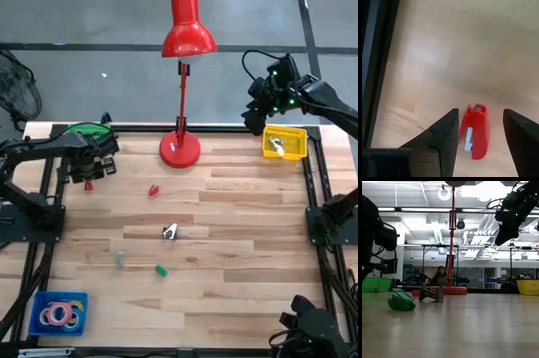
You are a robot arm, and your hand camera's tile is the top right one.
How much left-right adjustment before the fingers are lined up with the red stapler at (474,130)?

Left: 0.3 centimetres

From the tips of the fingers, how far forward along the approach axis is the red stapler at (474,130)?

0.6 centimetres

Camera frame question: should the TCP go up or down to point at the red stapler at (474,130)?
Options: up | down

down

